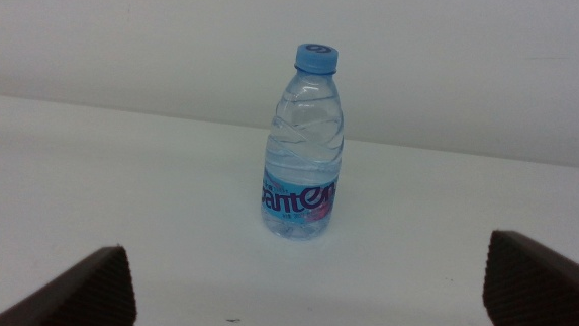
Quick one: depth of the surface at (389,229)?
44.5 centimetres
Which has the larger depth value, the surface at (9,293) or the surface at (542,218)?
The surface at (542,218)
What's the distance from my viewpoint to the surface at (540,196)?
54.8 centimetres
